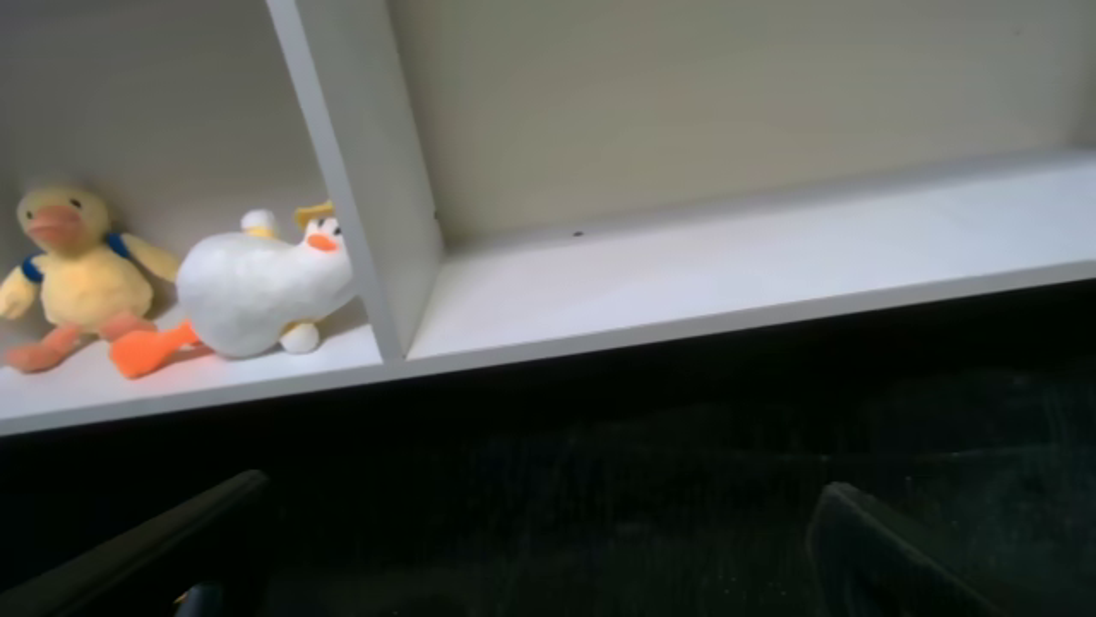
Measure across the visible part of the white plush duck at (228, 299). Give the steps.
True size ≈ 7.4 cm
Endpoints: (219, 235), (237, 357)
Size in the image = √((237 - 219)² + (357 - 235)²) = 123 px
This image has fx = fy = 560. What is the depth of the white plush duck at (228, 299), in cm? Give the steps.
Distance from the camera = focal length × true size / size in the image = 560 × 7.4 / 123 = 33.7 cm
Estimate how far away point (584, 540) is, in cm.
29.9
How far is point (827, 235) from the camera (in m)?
0.38
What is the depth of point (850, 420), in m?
0.34
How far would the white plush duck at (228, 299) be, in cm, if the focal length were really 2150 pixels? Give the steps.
Distance from the camera = focal length × true size / size in the image = 2150 × 7.4 / 123 = 129.3 cm
